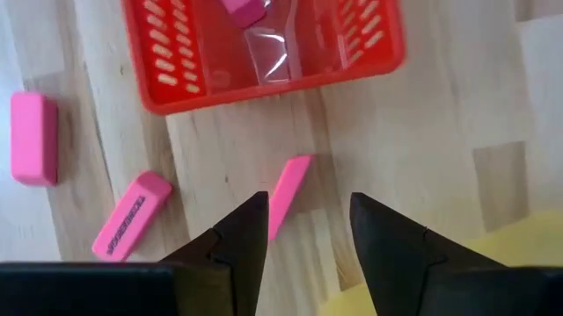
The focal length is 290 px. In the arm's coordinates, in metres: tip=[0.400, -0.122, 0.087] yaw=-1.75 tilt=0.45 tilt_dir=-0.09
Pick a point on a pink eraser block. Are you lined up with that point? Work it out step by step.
Pink eraser block: at (286, 195)
Going straight down, the gripper lands at: (304, 202)
Gap right in the picture ≈ -0.010 m
Gap up in the picture ≈ 0.005 m
Picture right, in the arm's axes = (cos(yaw), sin(yaw)) = (cos(-1.75), sin(-1.75)) = (-0.178, -0.984)
Picture up, in the arm's axes = (-sin(yaw), cos(yaw)) = (0.984, -0.178)
Move = gap right * picture right + gap up * picture up = -0.010 * (-0.178, -0.984) + 0.005 * (0.984, -0.178) = (0.007, 0.009) m
Target = tip + move = (0.400, -0.122) + (0.007, 0.009) = (0.407, -0.113) m
Length of the move = sqrt(0.007^2 + 0.009^2) = 0.011 m
Lined up (within 0.02 m)? 0.011 < 0.02, so yes
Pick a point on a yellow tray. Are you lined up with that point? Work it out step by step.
Yellow tray: at (523, 242)
Going straight down, the gripper lands at: (304, 202)
Gap right in the picture ≈ 0.134 m
Gap up in the picture ≈ -0.025 m
Picture right, in the arm's axes = (cos(yaw), sin(yaw)) = (cos(-1.75), sin(-1.75)) = (-0.178, -0.984)
Picture up, in the arm's axes = (-sin(yaw), cos(yaw)) = (0.984, -0.178)
Move = gap right * picture right + gap up * picture up = 0.134 * (-0.178, -0.984) + (-0.025) * (0.984, -0.178) = (-0.048, -0.127) m
Target = tip + move = (0.400, -0.122) + (-0.048, -0.127) = (0.352, -0.249) m
Length of the move = sqrt((-0.048)^2 + (-0.127)^2) = 0.136 m
Lined up (within 0.02 m)? 0.136 >= 0.02, so no
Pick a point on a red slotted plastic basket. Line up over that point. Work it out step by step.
Red slotted plastic basket: at (265, 61)
Going straight down, the gripper lands at: (304, 202)
Gap right in the picture ≈ -0.024 m
Gap up in the picture ≈ 0.086 m
Picture right, in the arm's axes = (cos(yaw), sin(yaw)) = (cos(-1.75), sin(-1.75)) = (-0.178, -0.984)
Picture up, in the arm's axes = (-sin(yaw), cos(yaw)) = (0.984, -0.178)
Move = gap right * picture right + gap up * picture up = -0.024 * (-0.178, -0.984) + 0.086 * (0.984, -0.178) = (0.089, 0.008) m
Target = tip + move = (0.400, -0.122) + (0.089, 0.008) = (0.489, -0.114) m
Length of the move = sqrt(0.089^2 + 0.008^2) = 0.089 m
Already lined up (within 0.02 m)? 0.089 >= 0.02, so no
